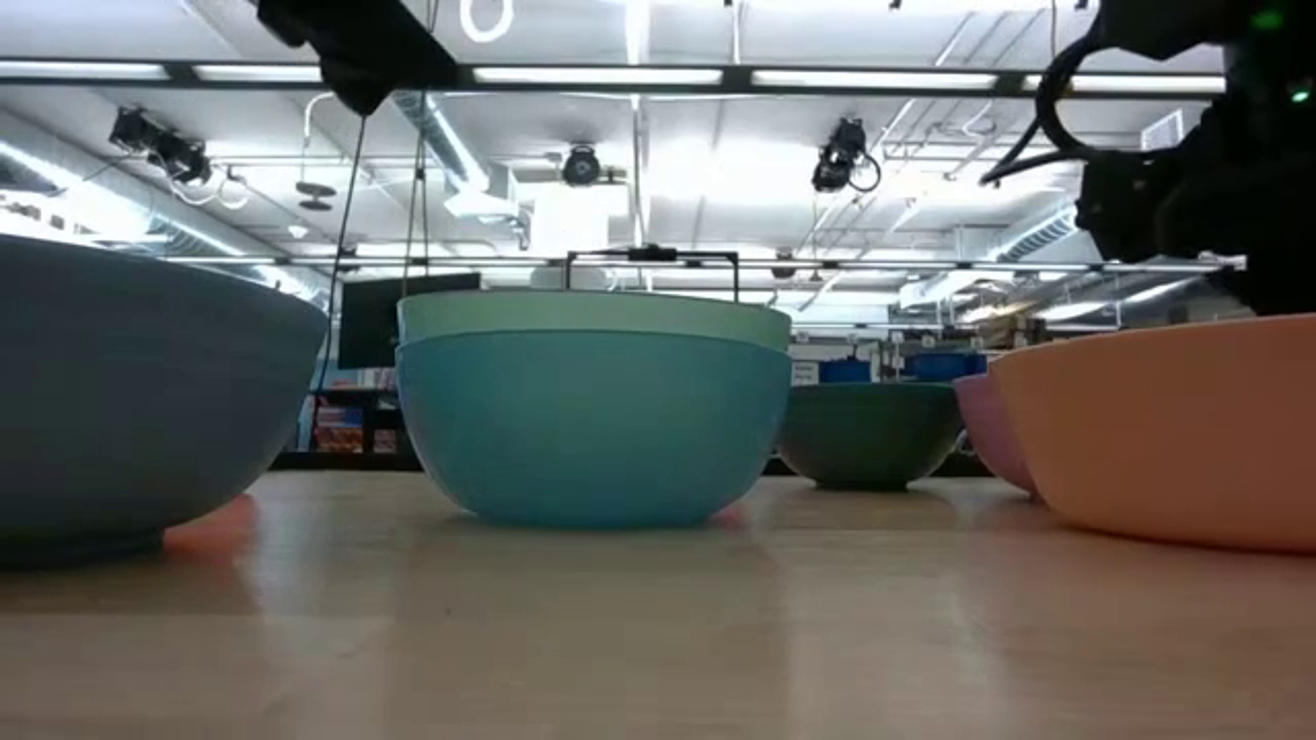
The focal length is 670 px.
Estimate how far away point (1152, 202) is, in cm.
29.1
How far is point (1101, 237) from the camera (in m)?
0.32
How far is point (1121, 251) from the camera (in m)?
0.33
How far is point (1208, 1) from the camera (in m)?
0.23
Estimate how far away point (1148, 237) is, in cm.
32.0
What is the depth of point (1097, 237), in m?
0.32
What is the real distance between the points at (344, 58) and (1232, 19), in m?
0.40
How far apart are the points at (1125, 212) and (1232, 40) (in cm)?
7.1
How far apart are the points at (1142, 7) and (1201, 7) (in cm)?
1.8
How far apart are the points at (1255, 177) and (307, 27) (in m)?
0.40
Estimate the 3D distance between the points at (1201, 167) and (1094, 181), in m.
0.04
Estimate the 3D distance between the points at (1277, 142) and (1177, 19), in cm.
7.6
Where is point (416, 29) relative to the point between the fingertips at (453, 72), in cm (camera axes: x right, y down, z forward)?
-1.5, -1.6, -1.3
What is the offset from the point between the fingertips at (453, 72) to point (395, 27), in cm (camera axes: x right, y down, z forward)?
-2.4, -1.6, -1.6
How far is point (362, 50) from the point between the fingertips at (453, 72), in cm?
4.4
